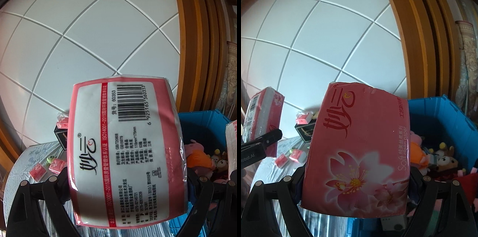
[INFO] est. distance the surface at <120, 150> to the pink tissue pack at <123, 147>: 0.3 cm
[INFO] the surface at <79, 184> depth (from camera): 6.4 cm
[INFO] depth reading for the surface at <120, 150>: 7.1 cm
